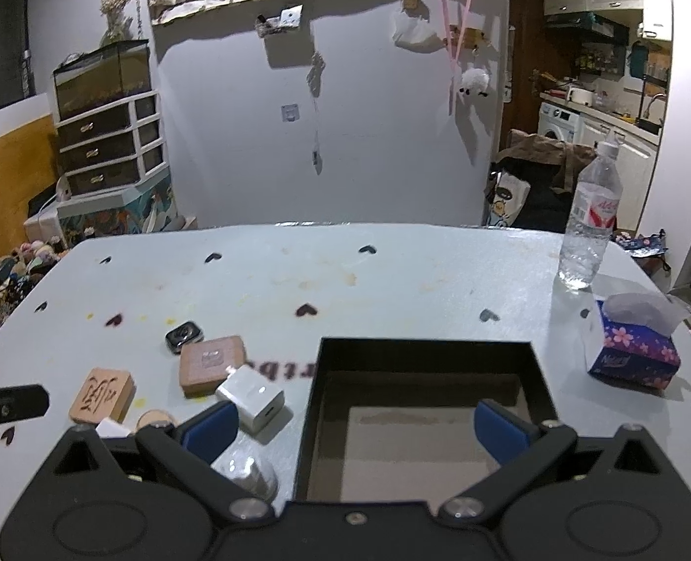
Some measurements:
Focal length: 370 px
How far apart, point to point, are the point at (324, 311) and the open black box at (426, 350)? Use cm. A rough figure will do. 17 cm
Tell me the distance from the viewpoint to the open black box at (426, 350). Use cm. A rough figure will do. 34 cm
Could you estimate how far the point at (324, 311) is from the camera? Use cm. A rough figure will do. 47 cm
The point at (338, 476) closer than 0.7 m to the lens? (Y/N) Y
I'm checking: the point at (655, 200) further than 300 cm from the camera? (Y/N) N
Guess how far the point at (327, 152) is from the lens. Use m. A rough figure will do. 1.18 m
